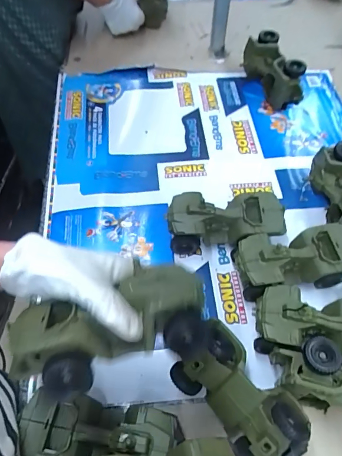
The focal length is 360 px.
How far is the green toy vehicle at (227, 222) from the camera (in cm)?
58.1
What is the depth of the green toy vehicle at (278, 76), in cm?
78.4
